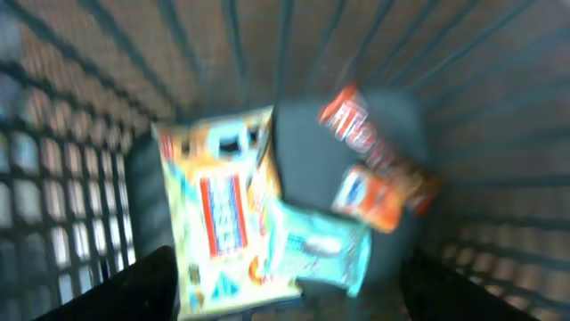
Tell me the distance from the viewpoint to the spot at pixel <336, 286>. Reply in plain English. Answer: The spot at pixel <336, 286> lies at roughly 32.9 cm from the camera.
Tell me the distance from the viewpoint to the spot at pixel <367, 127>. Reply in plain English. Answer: The spot at pixel <367, 127> lies at roughly 34.5 cm from the camera.
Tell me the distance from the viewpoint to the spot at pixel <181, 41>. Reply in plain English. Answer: The spot at pixel <181, 41> lies at roughly 19.8 cm from the camera.
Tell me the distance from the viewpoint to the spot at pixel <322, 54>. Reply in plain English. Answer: The spot at pixel <322, 54> lies at roughly 25.2 cm from the camera.
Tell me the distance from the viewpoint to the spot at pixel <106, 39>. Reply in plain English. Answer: The spot at pixel <106, 39> lies at roughly 18.3 cm from the camera.
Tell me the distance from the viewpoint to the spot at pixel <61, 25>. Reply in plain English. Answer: The spot at pixel <61, 25> lies at roughly 16.5 cm from the camera.
